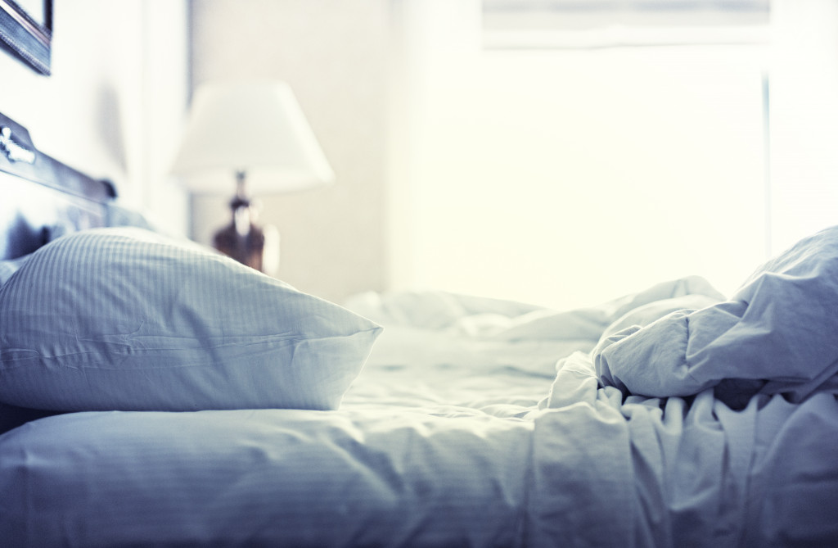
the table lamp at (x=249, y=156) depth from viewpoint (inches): 79.5
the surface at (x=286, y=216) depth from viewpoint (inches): 105.0
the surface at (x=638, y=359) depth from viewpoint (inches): 47.0
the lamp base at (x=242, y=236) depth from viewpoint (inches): 85.2
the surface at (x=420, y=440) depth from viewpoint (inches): 43.3
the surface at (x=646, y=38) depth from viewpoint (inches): 103.1
